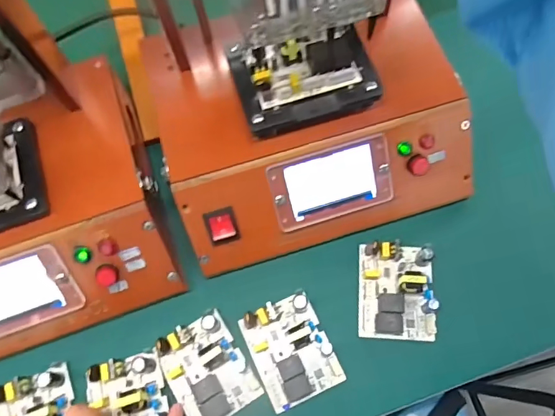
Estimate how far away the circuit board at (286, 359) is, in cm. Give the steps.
Edges: (267, 301), (311, 397)
True size ≈ 8.5 cm
Size in pixels = √((311 − 267)² + (397 − 301)²) = 106 px
Focal length ≈ 440 px
Distance from the camera = focal length × true size / size in pixels = 440 × 8.5 / 106 = 35.3 cm
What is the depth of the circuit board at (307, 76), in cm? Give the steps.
Edges: (237, 88), (365, 58)
True size ≈ 10.1 cm
Size in pixels = √((365 − 237)² + (88 − 58)²) = 131 px
Distance from the camera = focal length × true size / size in pixels = 440 × 10.1 / 131 = 33.9 cm
